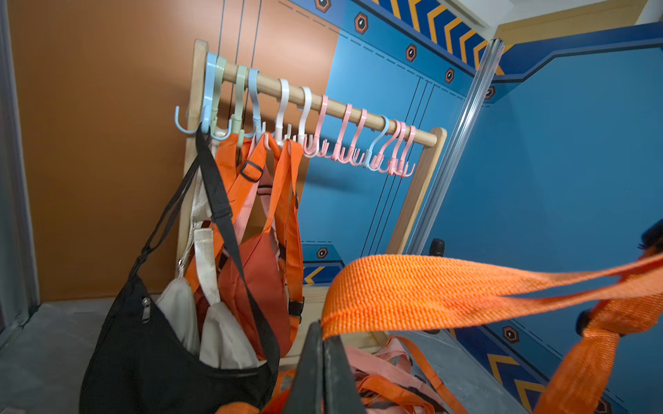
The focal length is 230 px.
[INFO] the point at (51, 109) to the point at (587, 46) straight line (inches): 50.2
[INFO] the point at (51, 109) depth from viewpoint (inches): 17.2
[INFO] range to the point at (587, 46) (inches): 25.0
